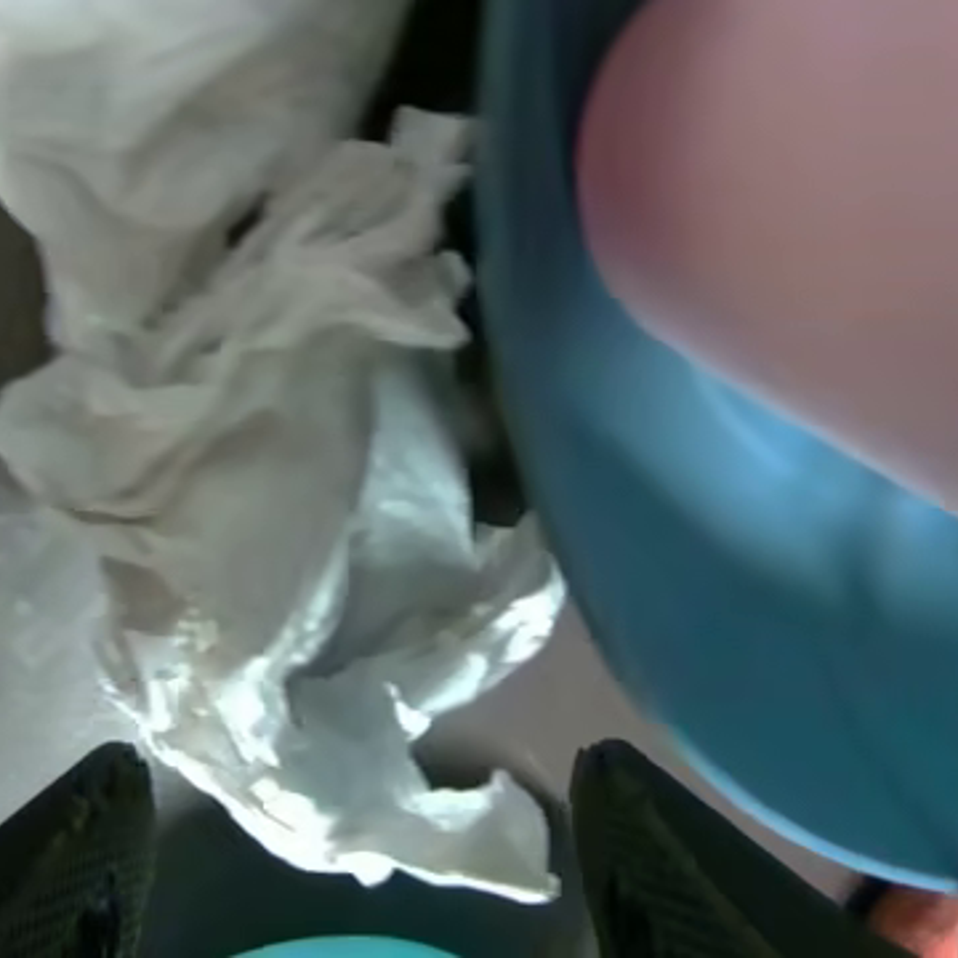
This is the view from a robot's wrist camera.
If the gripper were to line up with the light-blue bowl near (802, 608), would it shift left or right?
right
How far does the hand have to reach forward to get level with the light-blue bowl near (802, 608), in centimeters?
Roughly 5.3 centimetres.
